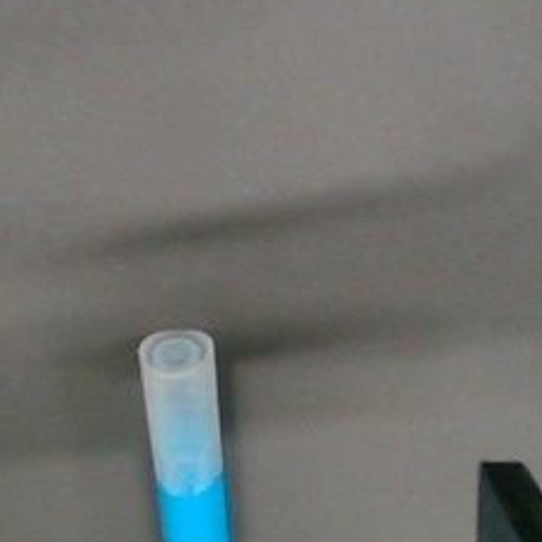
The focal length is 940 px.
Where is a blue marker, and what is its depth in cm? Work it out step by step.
Pixel: (177, 356)
Opposite edges: (164, 540), (227, 532)
Size in pixels = √((227 - 164)² + (540 - 532)²) = 64 px
Physical size ≈ 1.4 cm
Depth = focal length · physical size / size in pixels = 940 · 1.4 / 64 = 20.6 cm
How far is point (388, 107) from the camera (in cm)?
17.6
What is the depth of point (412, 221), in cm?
18.8
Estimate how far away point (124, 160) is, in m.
0.180
